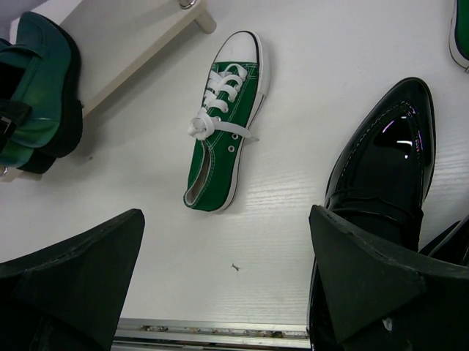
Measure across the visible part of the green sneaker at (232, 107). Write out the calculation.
Actual span ≈ 24.5 cm
Edges: (195, 209), (258, 37)
Span in the image = √((258 - 195)² + (209 - 37)²) = 183 px
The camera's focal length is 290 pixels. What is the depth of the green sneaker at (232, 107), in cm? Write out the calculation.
Distance from the camera = focal length × actual span / span in the image = 290 × 24.5 / 183 = 38.8 cm
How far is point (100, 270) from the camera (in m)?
0.103
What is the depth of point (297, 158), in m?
0.375
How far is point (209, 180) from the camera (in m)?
0.355
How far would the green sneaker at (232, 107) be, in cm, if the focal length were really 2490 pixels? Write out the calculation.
Distance from the camera = focal length × actual span / span in the image = 2490 × 24.5 / 183 = 333.4 cm
